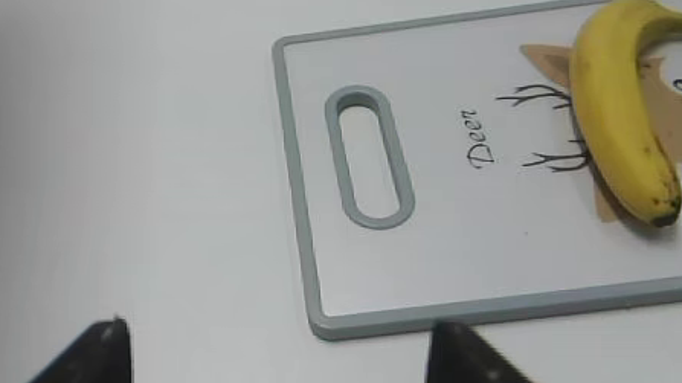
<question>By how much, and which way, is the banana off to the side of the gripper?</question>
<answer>Approximately 18.2 cm to the right.</answer>
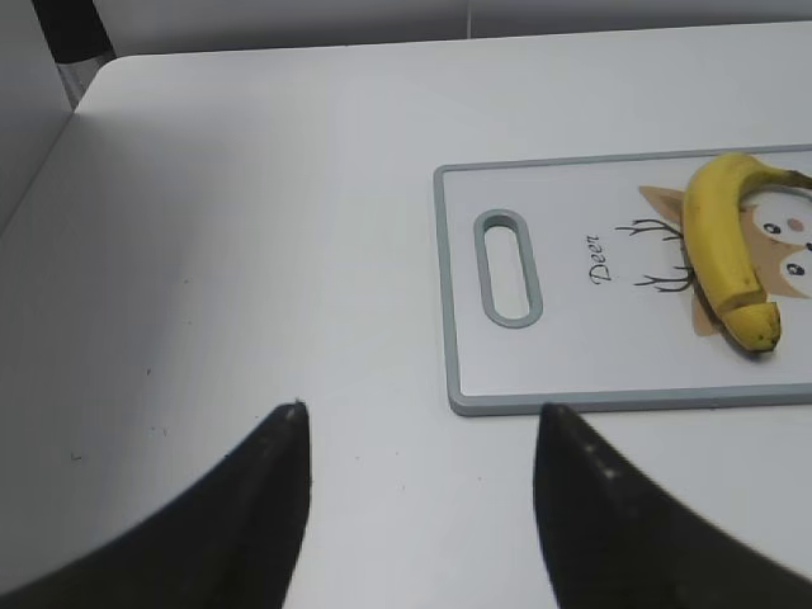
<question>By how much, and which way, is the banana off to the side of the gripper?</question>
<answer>Approximately 22.2 cm to the right.</answer>
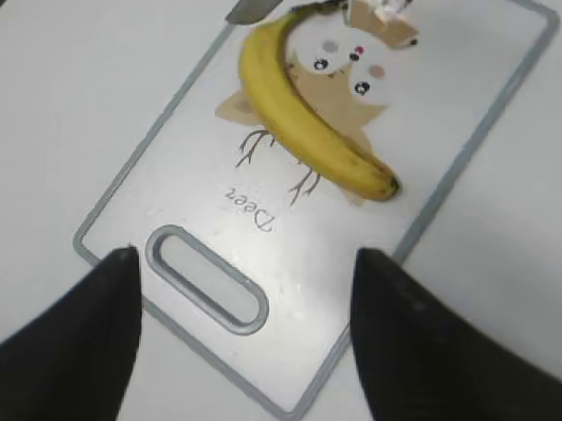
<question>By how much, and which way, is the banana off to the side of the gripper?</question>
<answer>Approximately 6.6 cm to the right.</answer>
